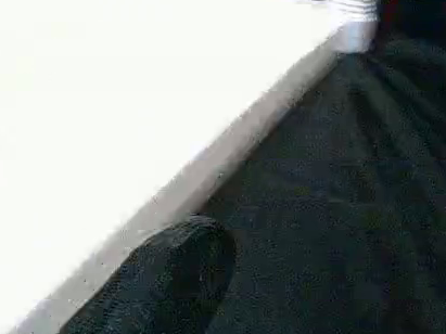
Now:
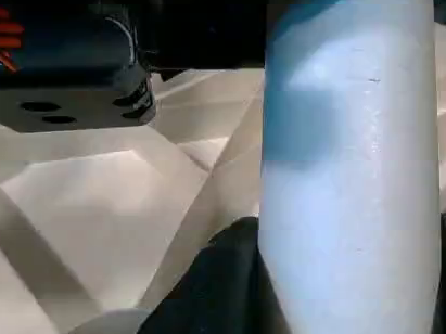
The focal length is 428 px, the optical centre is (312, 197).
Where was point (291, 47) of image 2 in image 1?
out of view
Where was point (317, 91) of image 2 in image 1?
out of view
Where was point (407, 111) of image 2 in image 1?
out of view
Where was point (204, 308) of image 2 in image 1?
on the gripper
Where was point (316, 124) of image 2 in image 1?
out of view
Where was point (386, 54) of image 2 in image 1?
out of view
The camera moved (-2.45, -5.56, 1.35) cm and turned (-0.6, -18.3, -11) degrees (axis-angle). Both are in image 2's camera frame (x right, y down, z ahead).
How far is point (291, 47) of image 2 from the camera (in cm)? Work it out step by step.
In image 1: out of view, so can't triangulate
Depth ~ 9.0 cm
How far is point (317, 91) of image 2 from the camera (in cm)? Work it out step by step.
In image 1: out of view, so can't triangulate
Depth ~ 8.6 cm
